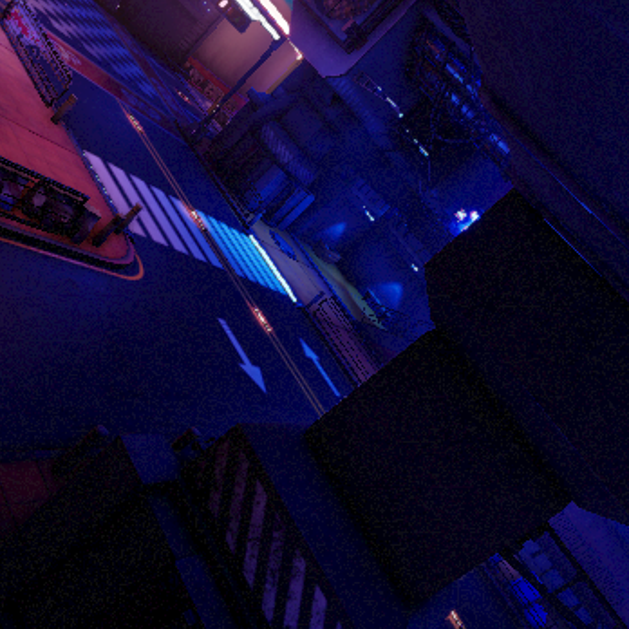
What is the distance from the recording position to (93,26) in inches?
1290

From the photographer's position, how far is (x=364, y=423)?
6.18 meters

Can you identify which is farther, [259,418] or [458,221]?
[458,221]

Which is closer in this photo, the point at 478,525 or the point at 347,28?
the point at 478,525

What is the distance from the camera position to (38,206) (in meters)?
12.9

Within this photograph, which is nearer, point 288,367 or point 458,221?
point 288,367

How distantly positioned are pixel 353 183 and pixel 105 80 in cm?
1430

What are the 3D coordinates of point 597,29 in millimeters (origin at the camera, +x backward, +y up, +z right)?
(-1981, 952, 952)

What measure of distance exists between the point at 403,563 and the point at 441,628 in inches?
467

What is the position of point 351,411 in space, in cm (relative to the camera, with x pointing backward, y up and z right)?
(-627, -107, 41)

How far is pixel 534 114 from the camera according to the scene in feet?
10.9

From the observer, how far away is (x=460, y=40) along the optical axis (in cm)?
2468

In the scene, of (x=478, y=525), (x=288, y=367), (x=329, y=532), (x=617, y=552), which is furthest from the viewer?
(x=617, y=552)

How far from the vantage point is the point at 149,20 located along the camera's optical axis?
41.1 m

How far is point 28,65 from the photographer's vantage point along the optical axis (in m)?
20.0

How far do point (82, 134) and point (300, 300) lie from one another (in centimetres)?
1121

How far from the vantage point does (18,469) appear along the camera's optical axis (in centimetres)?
832

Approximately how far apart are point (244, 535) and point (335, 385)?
16.8m

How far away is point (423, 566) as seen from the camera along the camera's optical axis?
18.5 ft

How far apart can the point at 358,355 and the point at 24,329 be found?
18.9m

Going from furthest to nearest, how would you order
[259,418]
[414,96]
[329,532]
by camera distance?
1. [414,96]
2. [259,418]
3. [329,532]

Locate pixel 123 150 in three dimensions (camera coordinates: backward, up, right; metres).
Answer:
(-22.33, 6.13, -7.21)

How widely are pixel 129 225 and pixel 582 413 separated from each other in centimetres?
1573
